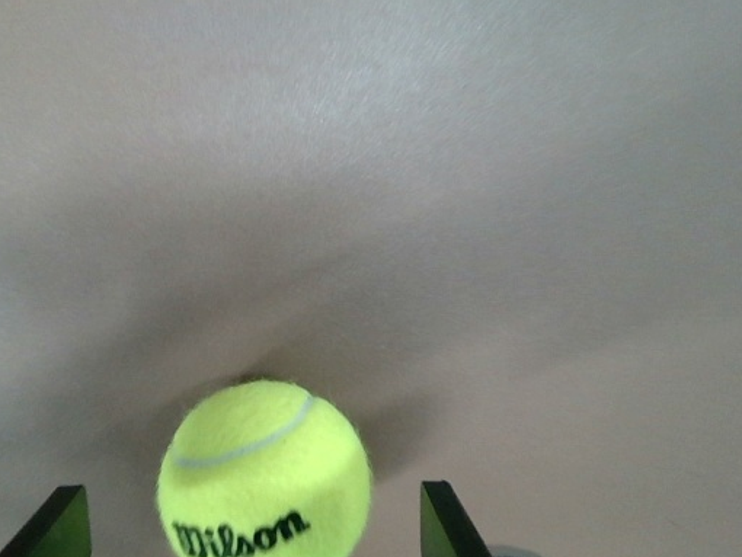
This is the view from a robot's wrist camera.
| end-effector offset to the tennis ball | Right: 0.3 centimeters, up: 0.9 centimeters, back: 0.2 centimeters |
